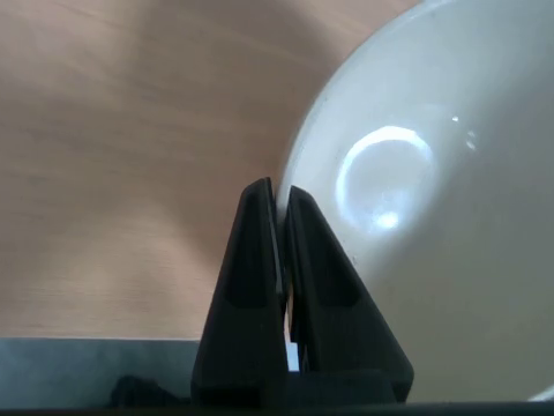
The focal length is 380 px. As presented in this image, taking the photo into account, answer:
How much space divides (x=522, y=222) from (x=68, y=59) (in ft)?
0.629

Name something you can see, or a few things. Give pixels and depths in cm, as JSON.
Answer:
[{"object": "bowl", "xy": [458, 220], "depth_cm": 16.6}]

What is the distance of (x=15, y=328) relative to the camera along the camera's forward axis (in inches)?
4.52

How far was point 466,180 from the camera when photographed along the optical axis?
164mm

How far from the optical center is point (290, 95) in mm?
198

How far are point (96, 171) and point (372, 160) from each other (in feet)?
0.362

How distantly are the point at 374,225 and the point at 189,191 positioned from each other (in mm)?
81

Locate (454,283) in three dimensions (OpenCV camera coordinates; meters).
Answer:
(0.074, 0.032, 0.163)

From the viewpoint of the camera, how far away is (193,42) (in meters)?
0.174

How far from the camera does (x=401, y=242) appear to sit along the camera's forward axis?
169mm

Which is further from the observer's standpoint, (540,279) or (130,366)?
(130,366)

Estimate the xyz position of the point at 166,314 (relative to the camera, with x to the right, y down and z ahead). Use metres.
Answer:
(-0.043, 0.041, 0.141)

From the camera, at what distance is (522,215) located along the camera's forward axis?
156 millimetres

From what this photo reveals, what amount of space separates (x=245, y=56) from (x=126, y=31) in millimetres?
58

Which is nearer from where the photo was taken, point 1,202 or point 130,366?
point 1,202

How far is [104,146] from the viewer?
0.142 meters

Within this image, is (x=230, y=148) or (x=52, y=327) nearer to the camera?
(x=52, y=327)

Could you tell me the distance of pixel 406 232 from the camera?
16.9cm
